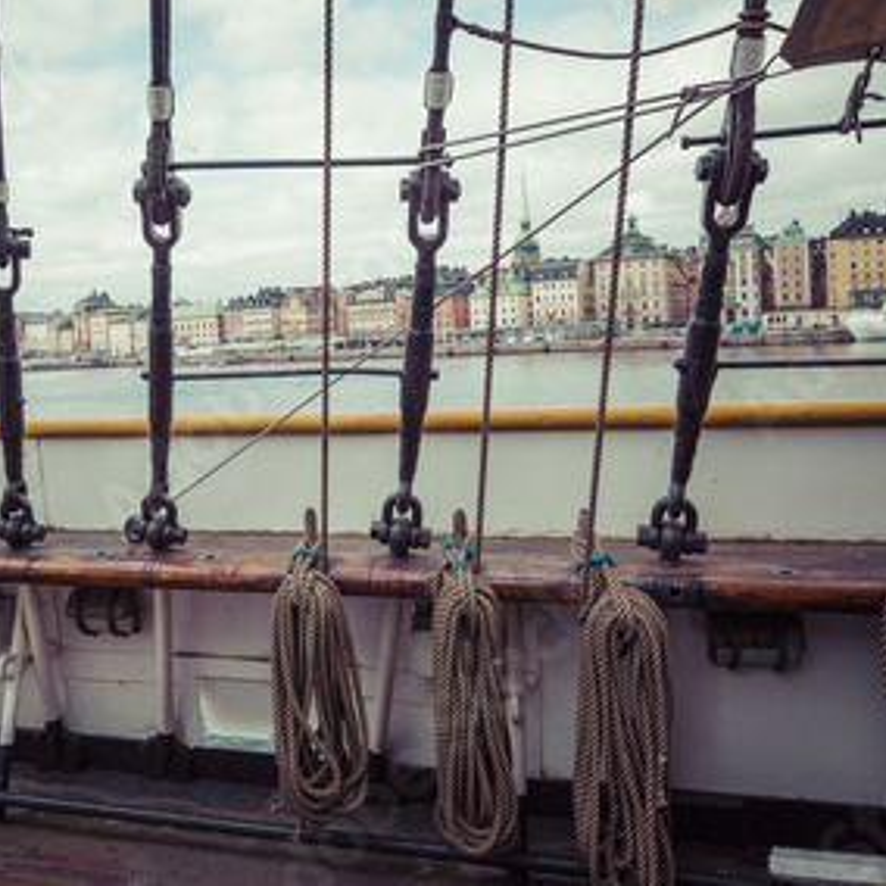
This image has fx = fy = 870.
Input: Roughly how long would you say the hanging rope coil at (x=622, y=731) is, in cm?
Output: 80.8 cm
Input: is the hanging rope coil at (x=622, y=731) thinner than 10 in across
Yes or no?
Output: yes
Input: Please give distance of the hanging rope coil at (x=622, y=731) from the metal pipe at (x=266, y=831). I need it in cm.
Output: 90.2 cm
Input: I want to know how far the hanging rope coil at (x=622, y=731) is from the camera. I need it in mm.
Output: 1911 mm
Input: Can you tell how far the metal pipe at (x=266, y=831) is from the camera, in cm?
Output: 215.7 cm
